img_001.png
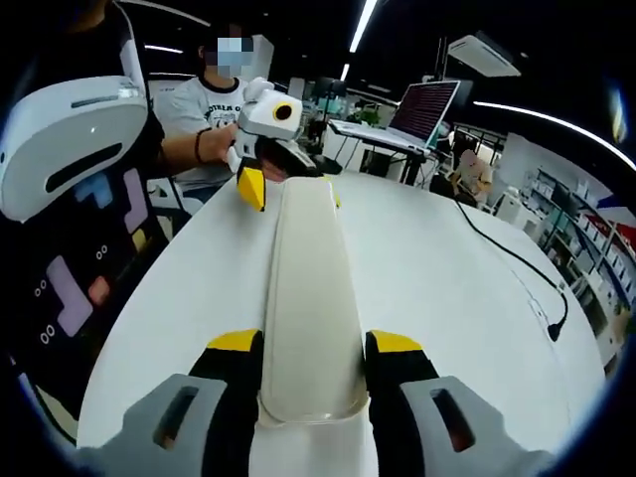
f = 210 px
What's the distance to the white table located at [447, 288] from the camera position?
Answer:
Roughly 21.9 cm.
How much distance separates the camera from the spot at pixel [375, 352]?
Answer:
Roughly 8.9 cm.
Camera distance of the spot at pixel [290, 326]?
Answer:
Roughly 11.2 cm.
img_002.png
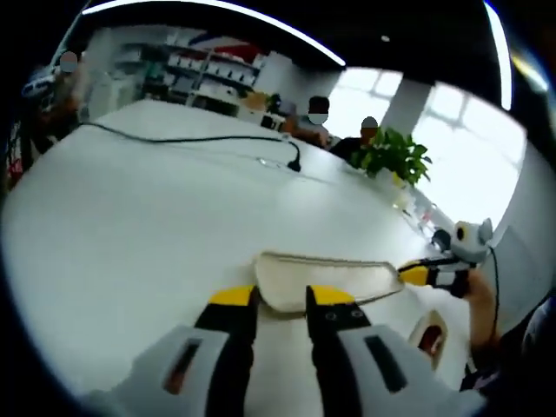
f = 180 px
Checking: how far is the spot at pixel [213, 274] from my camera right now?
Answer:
Roughly 11.9 cm.
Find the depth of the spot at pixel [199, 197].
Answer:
Roughly 18.7 cm.
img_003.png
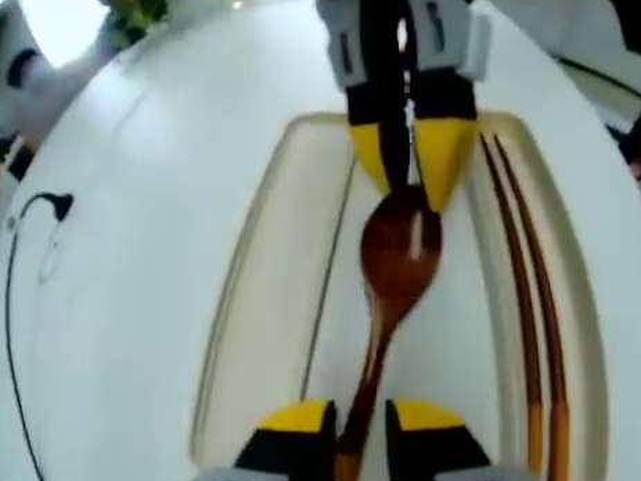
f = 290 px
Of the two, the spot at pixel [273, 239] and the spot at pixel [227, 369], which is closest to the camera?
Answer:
The spot at pixel [227, 369].
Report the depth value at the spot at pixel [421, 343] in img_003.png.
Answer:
Roughly 11.9 cm.
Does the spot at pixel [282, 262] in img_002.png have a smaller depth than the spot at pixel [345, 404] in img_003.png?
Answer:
No.
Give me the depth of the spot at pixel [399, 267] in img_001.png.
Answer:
Roughly 23.8 cm.
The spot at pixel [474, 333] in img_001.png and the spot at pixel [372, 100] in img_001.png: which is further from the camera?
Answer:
The spot at pixel [372, 100] in img_001.png.
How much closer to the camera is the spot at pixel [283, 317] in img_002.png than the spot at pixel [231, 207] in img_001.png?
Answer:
16.2 cm.
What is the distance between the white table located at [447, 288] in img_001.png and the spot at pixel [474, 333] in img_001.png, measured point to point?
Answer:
Roughly 7.0 cm.
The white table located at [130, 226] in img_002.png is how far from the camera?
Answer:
Roughly 10.9 cm.
